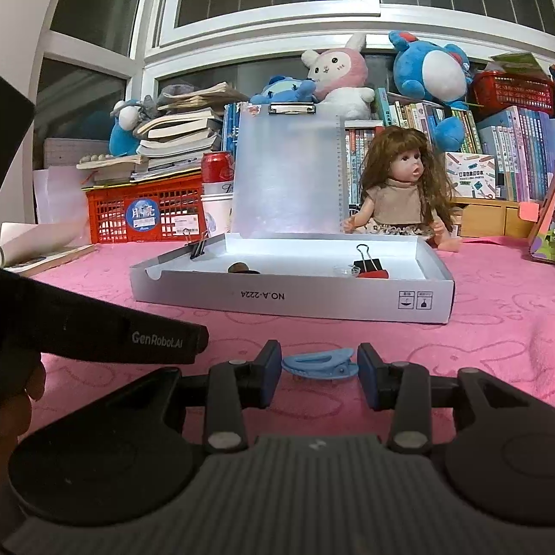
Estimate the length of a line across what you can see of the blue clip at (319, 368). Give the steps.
Actual size ≈ 1.3 cm
Edge pixels: (318, 352), (321, 379)
Size in pixels = √((321 − 318)² + (379 − 352)²) = 27 px
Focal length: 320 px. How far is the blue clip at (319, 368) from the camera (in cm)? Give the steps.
Depth = focal length × actual size ÷ size in pixels = 320 × 1.3 ÷ 27 = 15.4 cm
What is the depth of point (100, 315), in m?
0.081
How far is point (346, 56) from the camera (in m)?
0.647
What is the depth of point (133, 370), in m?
0.172
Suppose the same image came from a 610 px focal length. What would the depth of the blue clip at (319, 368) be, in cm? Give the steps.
Depth = focal length × actual size ÷ size in pixels = 610 × 1.3 ÷ 27 = 29.4 cm
